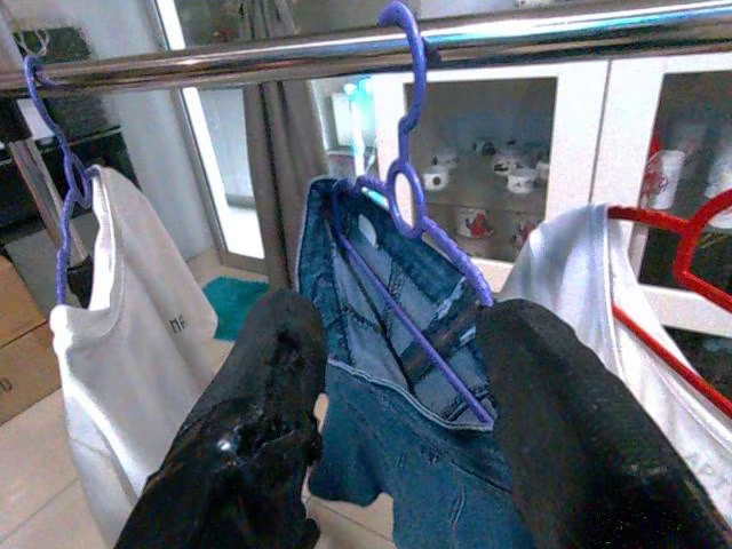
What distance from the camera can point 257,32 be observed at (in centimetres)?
116.3

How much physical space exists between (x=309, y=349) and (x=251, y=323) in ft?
0.04

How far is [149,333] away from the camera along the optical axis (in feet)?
1.44

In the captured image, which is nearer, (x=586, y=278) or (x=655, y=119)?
(x=586, y=278)

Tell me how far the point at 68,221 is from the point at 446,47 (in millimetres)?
377

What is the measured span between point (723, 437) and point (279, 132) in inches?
44.25

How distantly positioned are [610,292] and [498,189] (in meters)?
0.62

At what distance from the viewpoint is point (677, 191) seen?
67.6 cm

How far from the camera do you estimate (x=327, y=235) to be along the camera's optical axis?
34.4 cm

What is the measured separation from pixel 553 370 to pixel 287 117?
1.20 metres

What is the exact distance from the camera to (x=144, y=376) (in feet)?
1.37

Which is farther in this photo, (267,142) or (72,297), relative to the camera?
(267,142)

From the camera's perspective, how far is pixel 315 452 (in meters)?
0.08

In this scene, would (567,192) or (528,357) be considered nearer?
(528,357)

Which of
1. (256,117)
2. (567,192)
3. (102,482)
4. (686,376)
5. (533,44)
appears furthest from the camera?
(256,117)

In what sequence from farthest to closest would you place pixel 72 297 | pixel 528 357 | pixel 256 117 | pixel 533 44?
pixel 256 117, pixel 72 297, pixel 533 44, pixel 528 357

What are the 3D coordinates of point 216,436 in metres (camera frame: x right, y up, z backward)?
(-0.019, -0.022, -0.061)

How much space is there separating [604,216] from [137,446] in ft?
1.26

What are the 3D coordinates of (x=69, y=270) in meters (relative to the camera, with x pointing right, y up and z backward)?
(-0.293, 0.001, -0.457)

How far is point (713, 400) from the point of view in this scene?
242 millimetres

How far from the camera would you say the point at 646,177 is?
67.0cm

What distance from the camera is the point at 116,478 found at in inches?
14.11

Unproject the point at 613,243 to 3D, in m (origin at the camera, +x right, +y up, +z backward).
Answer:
(0.148, 0.017, -0.270)
